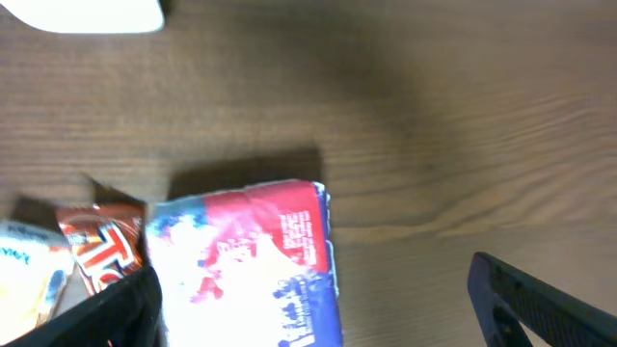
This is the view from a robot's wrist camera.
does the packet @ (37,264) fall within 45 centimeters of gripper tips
Yes

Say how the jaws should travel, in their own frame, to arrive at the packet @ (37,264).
17.2 centimeters left, 6.5 centimeters down and 8.3 centimeters forward

